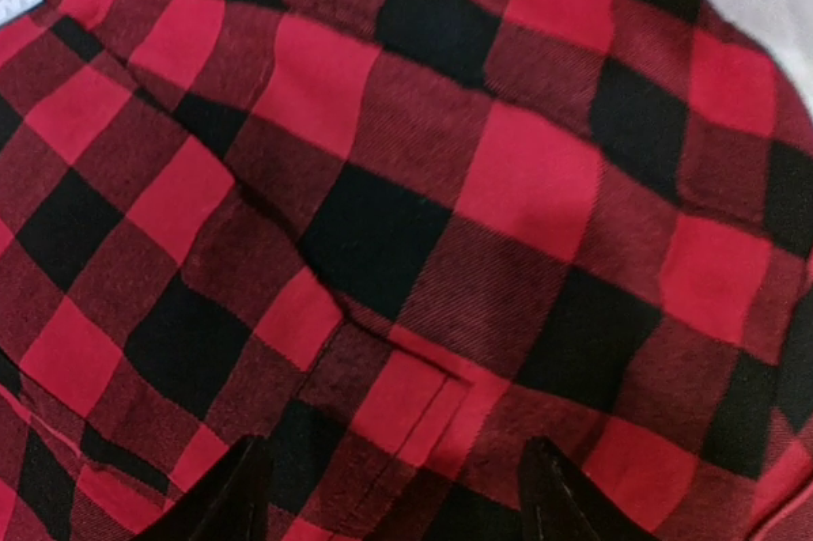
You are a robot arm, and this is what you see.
**how to center the jaws on the plaid shirt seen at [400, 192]? left or right, up or down, how much
I need it in millimeters.**
2mm right and 35mm up, roughly.

**200mm forward along the gripper axis — would that still leave it short of the plaid shirt? Answer yes or no.**
No

